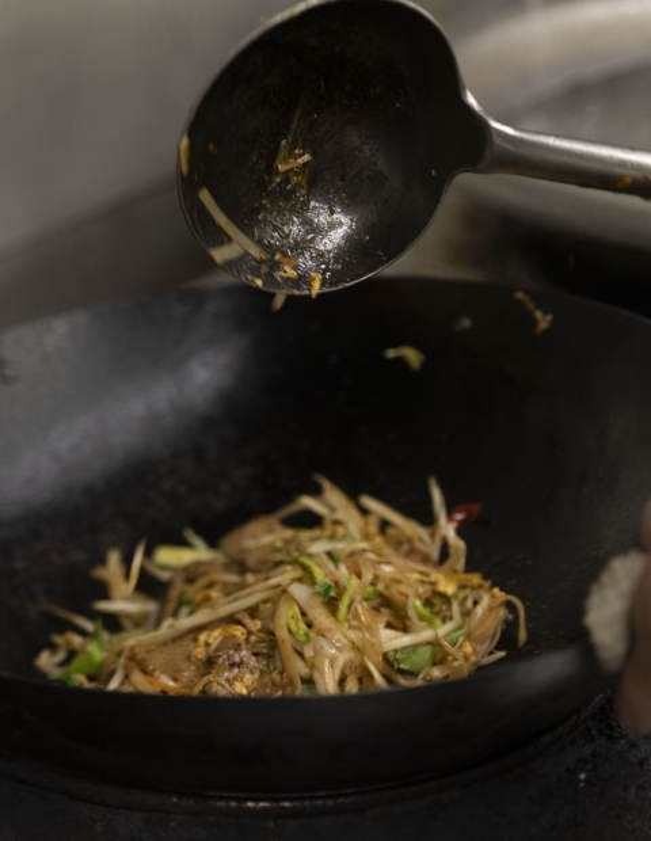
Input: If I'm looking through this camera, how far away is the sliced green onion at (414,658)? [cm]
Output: I'd estimate 54.2 cm.
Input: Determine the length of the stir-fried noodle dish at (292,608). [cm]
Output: Approximately 20.9 cm.
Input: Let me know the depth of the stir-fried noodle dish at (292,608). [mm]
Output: Depth: 555 mm.
